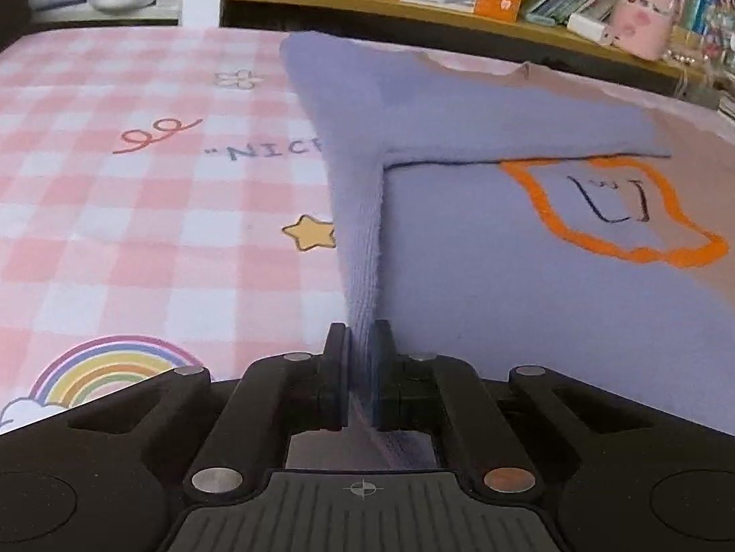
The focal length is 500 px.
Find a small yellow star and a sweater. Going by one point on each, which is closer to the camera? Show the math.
Small yellow star: at (308, 234), depth ≈ 23.2 cm
Sweater: at (361, 259), depth ≈ 20.7 cm
Depths: 20.7 < 23.2
Closer: sweater
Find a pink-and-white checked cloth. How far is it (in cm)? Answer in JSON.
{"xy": [50, 219], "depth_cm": 20.6}
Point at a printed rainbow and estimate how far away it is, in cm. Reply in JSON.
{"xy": [111, 371], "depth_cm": 15.2}
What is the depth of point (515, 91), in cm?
40.3
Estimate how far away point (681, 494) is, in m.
0.05
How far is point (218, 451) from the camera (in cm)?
6.5
